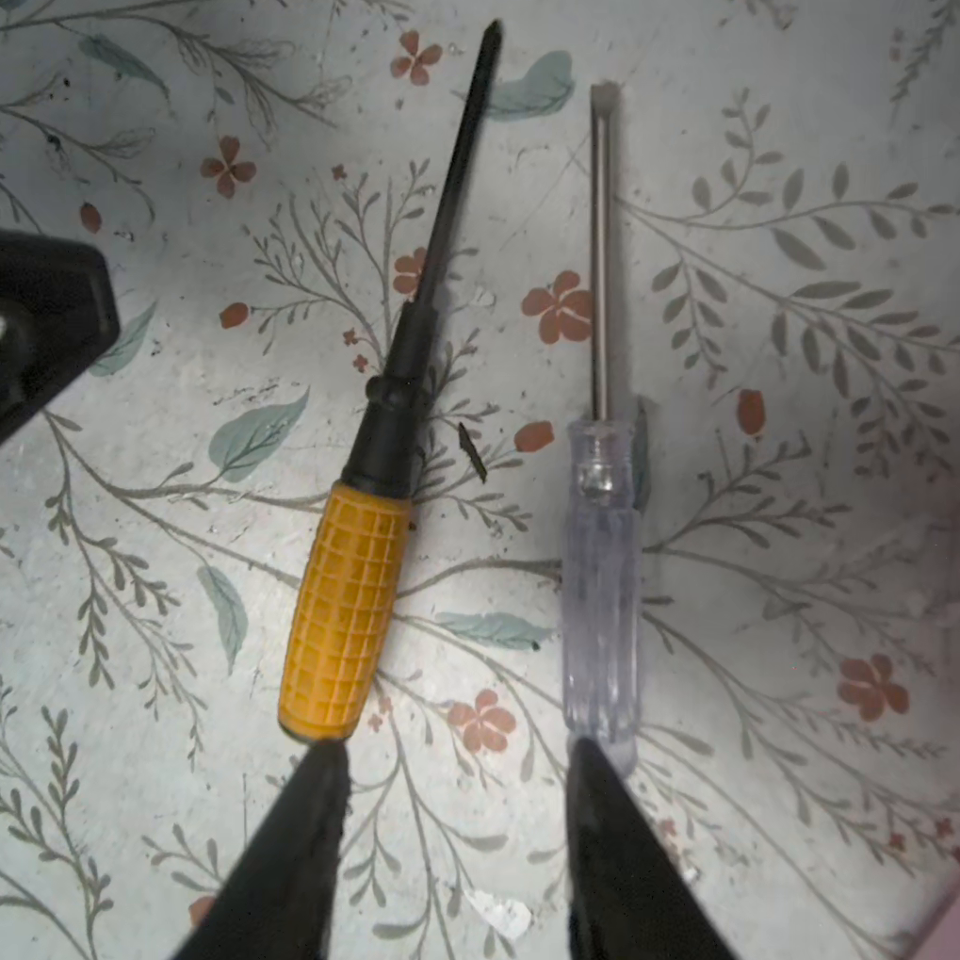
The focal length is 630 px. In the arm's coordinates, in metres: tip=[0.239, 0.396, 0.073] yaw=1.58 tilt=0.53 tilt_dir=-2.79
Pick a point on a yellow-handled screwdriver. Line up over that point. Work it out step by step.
Yellow-handled screwdriver: at (348, 618)
Going straight down, the gripper lands at: (498, 643)
Offset right in the image ≈ -0.031 m
Offset up in the image ≈ 0.010 m
Image right, in the arm's axes = (cos(yaw), sin(yaw)) = (cos(1.58), sin(1.58)) = (-0.009, 1.000)
Image up, in the arm's axes = (-sin(yaw), cos(yaw)) = (-1.000, -0.009)
Move = offset right × image right + offset up × image up = -0.031 × (-0.009, 1.000) + 0.010 × (-1.000, -0.009) = (-0.010, -0.031) m
Goal = tip + move = (0.239, 0.396) + (-0.010, -0.031) = (0.229, 0.365) m
Length of the move = √((-0.010)² + (-0.031)²) = 0.033 m
Lined up before moving (within 0.02 m)? 0.033 ≥ 0.02, so no
